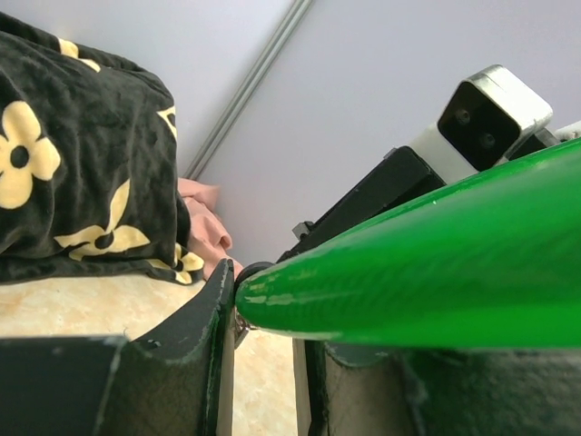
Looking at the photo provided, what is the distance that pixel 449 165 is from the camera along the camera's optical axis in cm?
23.3

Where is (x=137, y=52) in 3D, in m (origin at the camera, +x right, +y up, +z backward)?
(-0.292, 0.316, -0.728)

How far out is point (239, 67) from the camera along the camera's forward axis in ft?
3.156

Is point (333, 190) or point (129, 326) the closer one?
point (129, 326)

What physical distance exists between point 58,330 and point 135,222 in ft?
0.652

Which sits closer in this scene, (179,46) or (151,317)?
(151,317)

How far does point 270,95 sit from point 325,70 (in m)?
0.150

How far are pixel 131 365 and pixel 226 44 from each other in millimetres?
950

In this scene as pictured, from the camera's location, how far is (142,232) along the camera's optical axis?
628 mm

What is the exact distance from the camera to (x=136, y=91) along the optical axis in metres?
0.605

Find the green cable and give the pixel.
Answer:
[456,263]

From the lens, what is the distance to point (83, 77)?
50.9cm

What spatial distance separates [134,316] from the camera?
1.903 feet

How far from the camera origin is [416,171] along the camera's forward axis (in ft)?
0.706

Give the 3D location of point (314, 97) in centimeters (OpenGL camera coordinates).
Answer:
(5.7, 29.0, -95.0)

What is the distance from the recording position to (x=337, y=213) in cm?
21.5

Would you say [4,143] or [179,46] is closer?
[4,143]

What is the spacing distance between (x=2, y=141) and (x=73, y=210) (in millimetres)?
121
